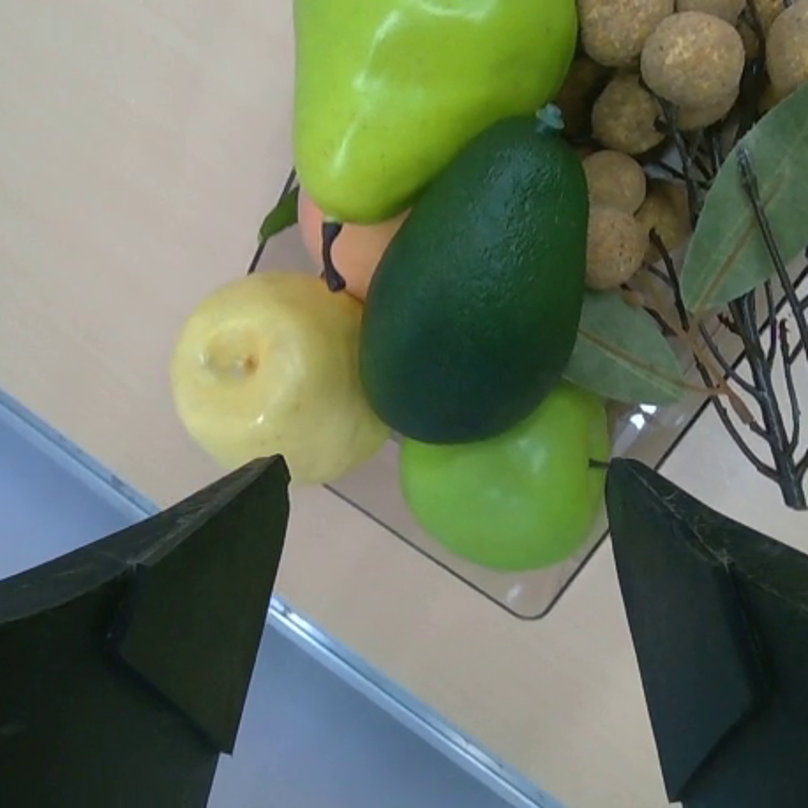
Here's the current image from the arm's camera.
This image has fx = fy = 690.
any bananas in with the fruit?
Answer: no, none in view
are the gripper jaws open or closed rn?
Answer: The jaws are open with a wide gap between them.
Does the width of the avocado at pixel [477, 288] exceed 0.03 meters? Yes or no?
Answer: Yes
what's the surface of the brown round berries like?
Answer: rough and speckled
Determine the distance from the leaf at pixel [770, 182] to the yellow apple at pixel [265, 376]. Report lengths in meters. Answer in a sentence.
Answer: The real-world distance between the leaf at pixel [770, 182] and the yellow apple at pixel [265, 376] is approximately 0.149 meters.
